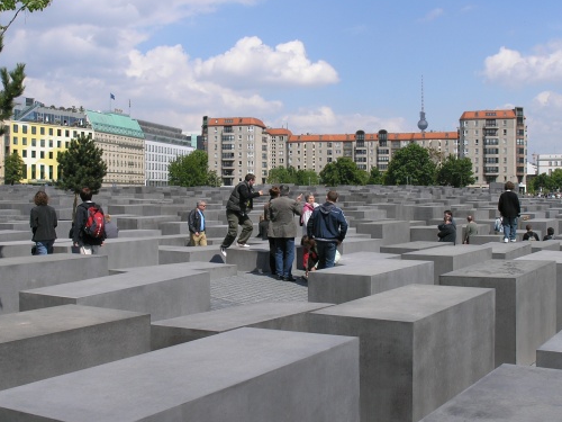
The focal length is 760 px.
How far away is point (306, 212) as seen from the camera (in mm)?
15580

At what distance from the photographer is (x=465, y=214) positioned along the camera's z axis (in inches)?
1068

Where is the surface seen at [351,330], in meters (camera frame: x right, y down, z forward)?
(0.56, 0.95, 6.08)

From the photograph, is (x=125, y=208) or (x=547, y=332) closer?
(x=547, y=332)

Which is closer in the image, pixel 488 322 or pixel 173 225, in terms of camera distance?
pixel 488 322

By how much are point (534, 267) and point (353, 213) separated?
51.4ft

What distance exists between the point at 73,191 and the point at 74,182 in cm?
389

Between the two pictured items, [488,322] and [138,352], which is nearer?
[138,352]

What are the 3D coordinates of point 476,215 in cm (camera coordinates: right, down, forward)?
(675, 15, 2635)

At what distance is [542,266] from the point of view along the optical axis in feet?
30.4

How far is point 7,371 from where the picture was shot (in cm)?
536

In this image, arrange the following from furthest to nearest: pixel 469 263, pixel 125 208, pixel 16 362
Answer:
pixel 125 208
pixel 469 263
pixel 16 362

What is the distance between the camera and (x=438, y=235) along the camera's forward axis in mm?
17665

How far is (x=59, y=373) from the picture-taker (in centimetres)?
566

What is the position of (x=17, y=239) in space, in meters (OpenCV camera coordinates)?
(-5.15, 0.55, 14.88)

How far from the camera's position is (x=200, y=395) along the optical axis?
3.73 metres

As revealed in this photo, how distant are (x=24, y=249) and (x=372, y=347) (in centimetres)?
795

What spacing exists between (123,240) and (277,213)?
108 inches

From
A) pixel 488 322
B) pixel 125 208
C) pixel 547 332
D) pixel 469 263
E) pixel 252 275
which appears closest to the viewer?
pixel 488 322

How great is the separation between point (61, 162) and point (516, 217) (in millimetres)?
27188

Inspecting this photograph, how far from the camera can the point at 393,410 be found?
19.3 feet

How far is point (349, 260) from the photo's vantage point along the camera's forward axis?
43.8ft

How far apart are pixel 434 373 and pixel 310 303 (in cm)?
171
